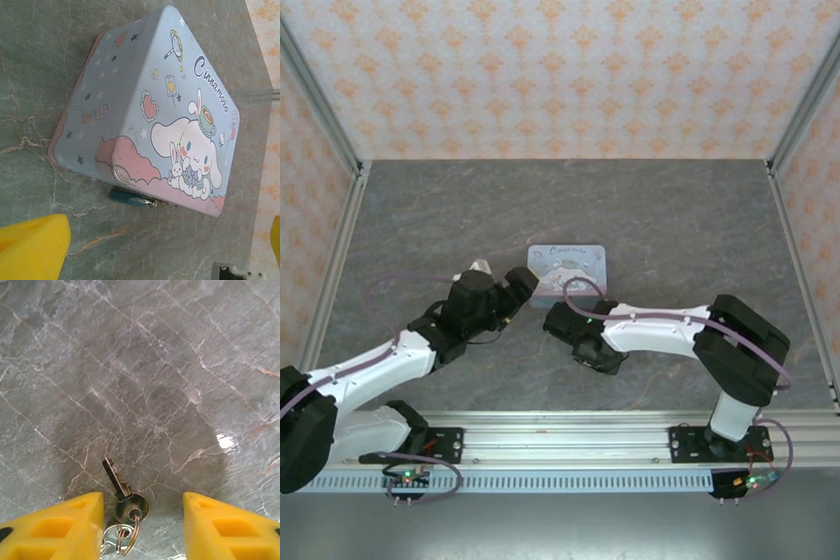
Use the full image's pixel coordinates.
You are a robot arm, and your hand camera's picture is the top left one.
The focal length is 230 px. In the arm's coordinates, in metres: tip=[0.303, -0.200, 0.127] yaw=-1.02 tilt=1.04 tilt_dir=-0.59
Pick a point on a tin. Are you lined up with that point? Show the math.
Tin: at (158, 105)
Where the gripper would land if lowered straight down: (31, 185)
Gap right in the image: about 0.048 m
Gap up in the image: about 0.054 m
Image right, in the arm's axes = (cos(yaw), sin(yaw)) = (cos(-1.02), sin(-1.02)) = (0.523, -0.852)
Image up, in the arm's axes = (-sin(yaw), cos(yaw)) = (0.852, 0.523)
Move = gap right * image right + gap up * image up = 0.048 * (0.523, -0.852) + 0.054 * (0.852, 0.523) = (0.071, -0.013) m
Goal = tip + move = (0.303, -0.200) + (0.071, -0.013) = (0.374, -0.213) m
Length of the move = sqrt(0.071^2 + (-0.013)^2) = 0.072 m
Lined up (within 0.02 m)? 0.072 >= 0.02, so no
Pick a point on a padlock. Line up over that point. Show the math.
Padlock: at (131, 198)
Where the gripper would land if lowered straight down: (31, 185)
Gap right in the image: about 0.071 m
Gap up in the image: about -0.025 m
Image right, in the arm's axes = (cos(yaw), sin(yaw)) = (cos(-1.02), sin(-1.02)) = (0.523, -0.852)
Image up, in the arm's axes = (-sin(yaw), cos(yaw)) = (0.852, 0.523)
Move = gap right * image right + gap up * image up = 0.071 * (0.523, -0.852) + (-0.025) * (0.852, 0.523) = (0.016, -0.074) m
Goal = tip + move = (0.303, -0.200) + (0.016, -0.074) = (0.319, -0.274) m
Length of the move = sqrt(0.016^2 + (-0.074)^2) = 0.076 m
Lined up to begin with (within 0.02 m)? 0.076 >= 0.02, so no
